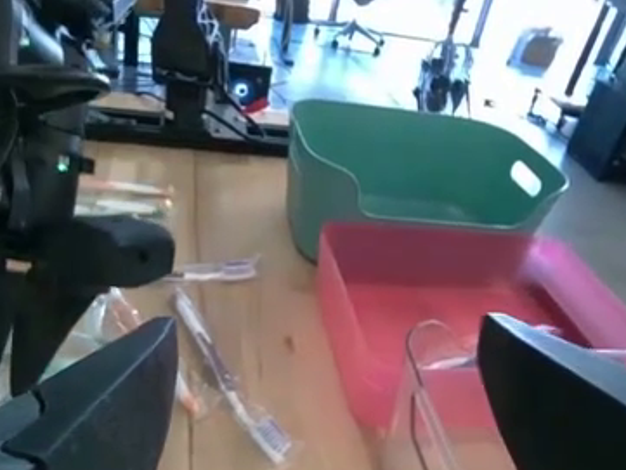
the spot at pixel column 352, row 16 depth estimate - 4.25 metres
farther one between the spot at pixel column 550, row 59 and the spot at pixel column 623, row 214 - the spot at pixel column 550, row 59
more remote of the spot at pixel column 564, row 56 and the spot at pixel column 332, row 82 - the spot at pixel column 564, row 56
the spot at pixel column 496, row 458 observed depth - 0.41 metres
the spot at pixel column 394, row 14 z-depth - 4.20 metres
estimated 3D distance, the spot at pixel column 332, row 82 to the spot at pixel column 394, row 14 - 1.03 metres
